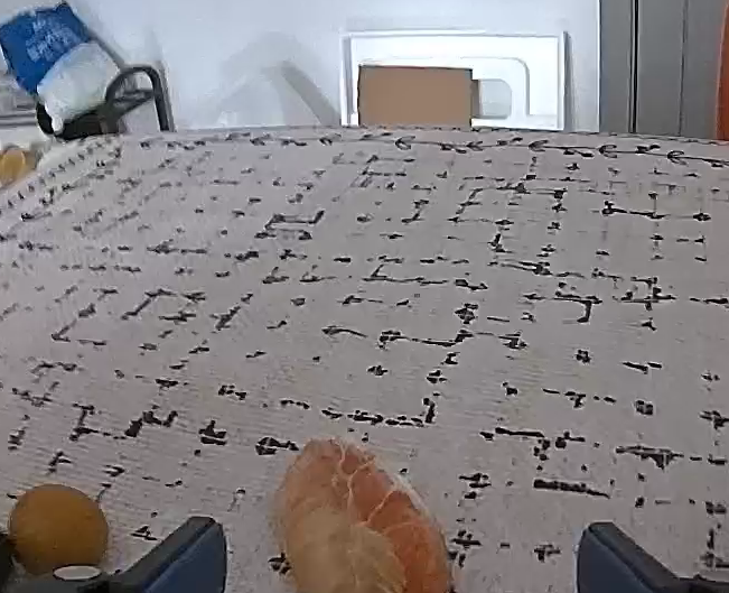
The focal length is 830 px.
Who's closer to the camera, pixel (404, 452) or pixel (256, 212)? pixel (404, 452)
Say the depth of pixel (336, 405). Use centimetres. 26.3 centimeters
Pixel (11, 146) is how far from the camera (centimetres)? 193.9 centimeters
